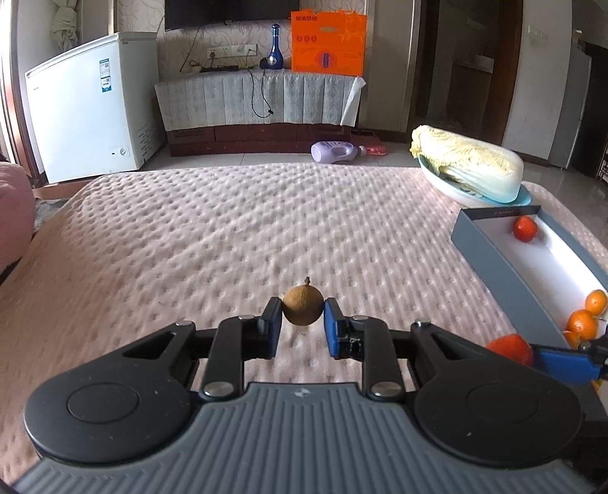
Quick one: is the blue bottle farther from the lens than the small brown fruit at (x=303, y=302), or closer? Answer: Farther.
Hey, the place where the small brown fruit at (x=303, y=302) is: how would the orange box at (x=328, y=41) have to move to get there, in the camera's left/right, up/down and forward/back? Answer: Left: 13.8 cm; down: 110.8 cm; back: 113.5 cm.
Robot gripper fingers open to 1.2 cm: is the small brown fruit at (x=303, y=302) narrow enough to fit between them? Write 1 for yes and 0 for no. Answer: 0
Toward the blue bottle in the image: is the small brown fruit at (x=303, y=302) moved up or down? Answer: Up.
